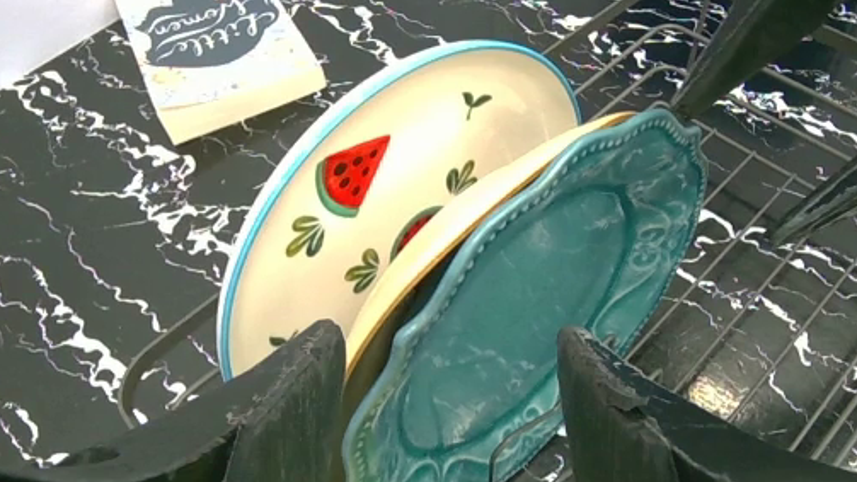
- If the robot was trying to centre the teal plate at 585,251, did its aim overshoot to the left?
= yes
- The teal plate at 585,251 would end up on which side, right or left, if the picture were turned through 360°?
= right
